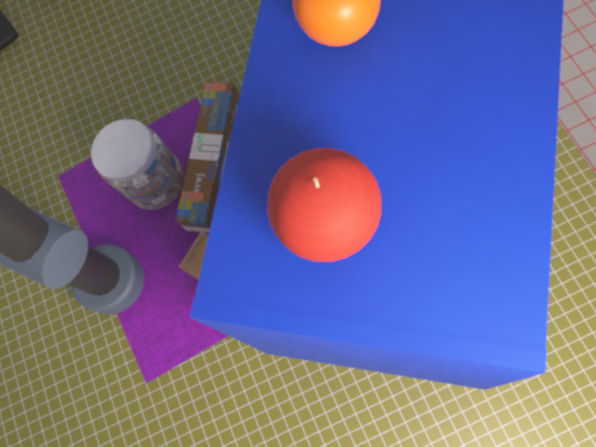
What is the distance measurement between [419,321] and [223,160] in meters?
0.410

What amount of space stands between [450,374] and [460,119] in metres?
0.225

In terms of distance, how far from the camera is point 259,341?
53.1 centimetres

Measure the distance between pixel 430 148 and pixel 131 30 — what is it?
58.1cm

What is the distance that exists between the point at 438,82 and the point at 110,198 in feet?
1.586

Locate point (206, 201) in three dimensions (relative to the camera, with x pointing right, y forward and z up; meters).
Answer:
(-0.109, 0.704, 0.026)

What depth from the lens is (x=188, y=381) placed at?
2.245 ft

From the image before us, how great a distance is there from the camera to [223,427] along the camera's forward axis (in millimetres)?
663

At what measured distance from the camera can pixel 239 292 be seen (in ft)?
1.398

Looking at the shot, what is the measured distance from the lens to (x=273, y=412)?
2.161 ft

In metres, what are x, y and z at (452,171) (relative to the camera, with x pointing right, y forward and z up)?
(0.113, 0.429, 0.038)

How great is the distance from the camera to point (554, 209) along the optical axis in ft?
2.227

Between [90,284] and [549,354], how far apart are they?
504 millimetres

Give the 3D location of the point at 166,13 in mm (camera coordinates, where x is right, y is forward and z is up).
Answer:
(-190, 853, 302)

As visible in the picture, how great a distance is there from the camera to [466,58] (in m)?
0.455

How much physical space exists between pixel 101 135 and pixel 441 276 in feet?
1.458

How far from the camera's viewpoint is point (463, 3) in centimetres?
47.0

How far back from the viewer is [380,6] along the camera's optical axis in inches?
18.96
